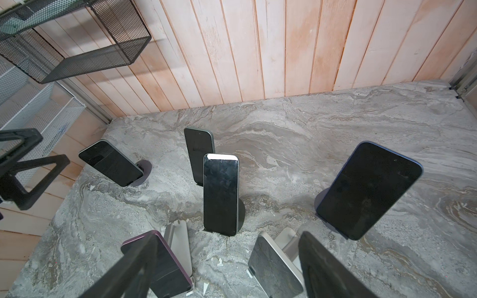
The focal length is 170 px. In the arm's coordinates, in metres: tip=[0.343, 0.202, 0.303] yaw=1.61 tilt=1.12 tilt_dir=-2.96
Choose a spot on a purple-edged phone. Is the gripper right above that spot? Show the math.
Purple-edged phone: pixel (171, 281)
Where the gripper would land: (262, 261)
Gap right in the image ≈ -0.181 m
Gap up in the image ≈ -0.022 m
Image right, in the arm's axes = (cos(yaw), sin(yaw)) = (cos(1.61), sin(1.61)) = (-0.039, 0.999)
Image up, in the arm's axes = (-sin(yaw), cos(yaw)) = (-0.999, -0.039)
Move = gap right × image right + gap up × image up = -0.181 × (-0.039, 0.999) + (-0.022) × (-0.999, -0.039) = (0.029, -0.180) m
Goal = tip + move = (0.343, 0.202) + (0.029, -0.180) = (0.372, 0.022) m
Length of the move = √(0.029² + (-0.180)²) = 0.182 m
Lined up (within 0.02 m)? 0.182 ≥ 0.02, so no
